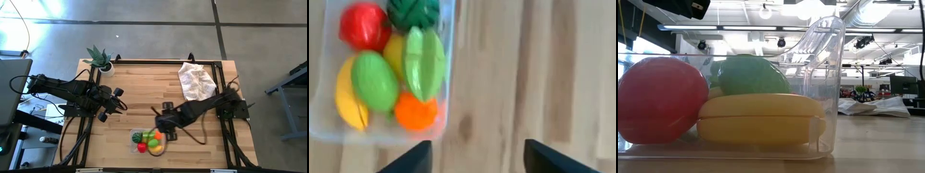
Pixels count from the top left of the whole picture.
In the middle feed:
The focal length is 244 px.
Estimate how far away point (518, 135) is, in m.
0.357
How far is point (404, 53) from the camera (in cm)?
26.3
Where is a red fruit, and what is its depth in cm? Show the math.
Position in the image: (363, 24)
Edges: (340, 25), (390, 27)
Size in the image = √((390 − 340)² + (27 − 25)²) = 50 px
Real size ≈ 5.7 cm
Depth = focal length × real size ÷ size in the image = 244 × 5.7 ÷ 50 = 27.8 cm
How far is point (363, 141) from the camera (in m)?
0.320
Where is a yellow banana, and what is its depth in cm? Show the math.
Position in the image: (348, 101)
Edges: (342, 67), (357, 130)
Size in the image = √((357 − 342)² + (130 − 67)²) = 65 px
Real size ≈ 7.5 cm
Depth = focal length × real size ÷ size in the image = 244 × 7.5 ÷ 65 = 28.2 cm
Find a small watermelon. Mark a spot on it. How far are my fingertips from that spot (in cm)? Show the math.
Where the fingertips would meet: pixel (480, 150), depth ≈ 10.9 cm
Small watermelon: pixel (413, 3), depth ≈ 27.8 cm
Ahead = object depth − fingertip depth = 27.8 − 10.9 = 16.9 cm
Right of the fingertips ≈ -5.9 cm
Down from the fingertips ≈ -13.9 cm
Straight-line distance = √(ahead² + right² + down²) = √(16.9² + (-5.9)² + (-13.9)²) = 22.7 cm
